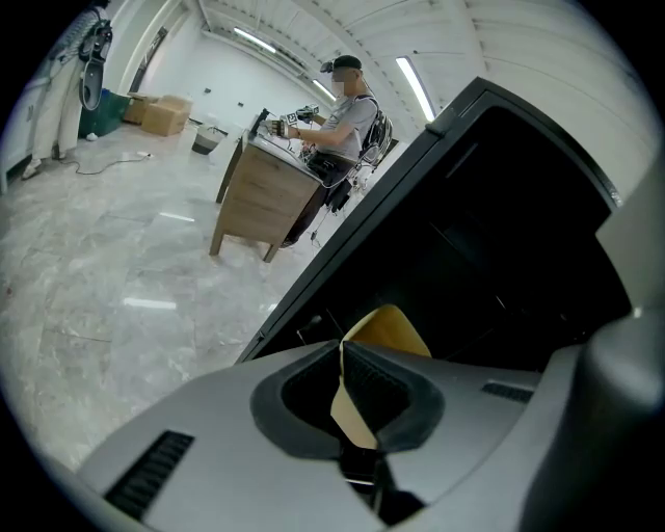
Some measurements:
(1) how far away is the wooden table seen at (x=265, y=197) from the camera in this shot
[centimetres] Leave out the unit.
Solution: 79.5
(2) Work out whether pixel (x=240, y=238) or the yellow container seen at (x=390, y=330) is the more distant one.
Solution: pixel (x=240, y=238)
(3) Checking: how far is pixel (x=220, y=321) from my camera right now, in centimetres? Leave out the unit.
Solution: 68.0
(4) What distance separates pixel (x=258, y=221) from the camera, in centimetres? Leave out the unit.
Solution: 88.6
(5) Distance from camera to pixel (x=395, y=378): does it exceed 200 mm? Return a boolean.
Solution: False
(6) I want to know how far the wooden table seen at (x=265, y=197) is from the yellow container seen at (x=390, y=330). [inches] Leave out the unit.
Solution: 34.8
